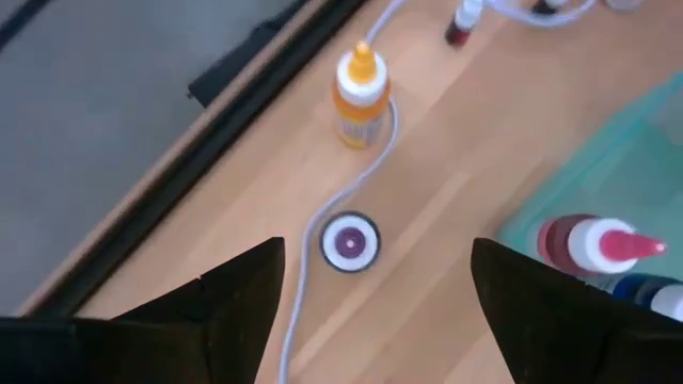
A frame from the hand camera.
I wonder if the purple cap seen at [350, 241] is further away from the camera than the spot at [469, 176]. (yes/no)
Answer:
no
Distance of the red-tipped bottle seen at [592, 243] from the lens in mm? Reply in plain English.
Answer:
It's 169 millimeters away.
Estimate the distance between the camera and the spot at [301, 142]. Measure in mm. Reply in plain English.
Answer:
Somewhere near 277 millimeters.
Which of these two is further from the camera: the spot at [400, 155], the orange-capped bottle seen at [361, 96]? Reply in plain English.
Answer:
The spot at [400, 155] is deeper.
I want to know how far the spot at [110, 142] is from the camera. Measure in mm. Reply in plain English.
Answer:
It's 1077 millimeters away.
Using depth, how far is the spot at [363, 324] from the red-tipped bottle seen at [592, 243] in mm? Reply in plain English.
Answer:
roughly 159 millimeters
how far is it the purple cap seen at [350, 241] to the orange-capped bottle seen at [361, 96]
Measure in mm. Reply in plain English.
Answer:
Just about 77 millimeters.
